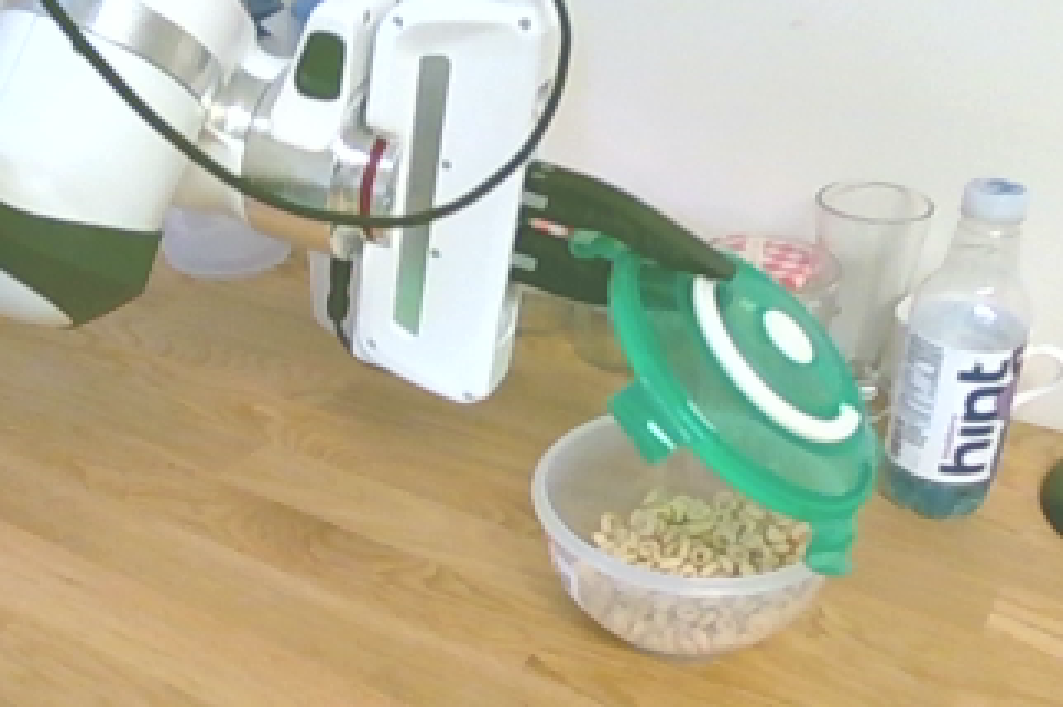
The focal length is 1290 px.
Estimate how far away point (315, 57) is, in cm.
56.5
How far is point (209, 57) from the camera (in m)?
0.551
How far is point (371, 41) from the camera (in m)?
0.557
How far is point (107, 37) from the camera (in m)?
0.517
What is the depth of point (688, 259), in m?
0.568
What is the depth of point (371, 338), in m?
0.649
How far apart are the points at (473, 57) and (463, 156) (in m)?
0.046
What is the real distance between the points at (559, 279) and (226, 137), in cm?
16.7
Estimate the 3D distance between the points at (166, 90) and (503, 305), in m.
0.197
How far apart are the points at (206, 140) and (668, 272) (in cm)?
22.2
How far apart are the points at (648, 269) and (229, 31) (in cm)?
21.3
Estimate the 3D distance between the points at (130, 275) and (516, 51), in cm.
18.9
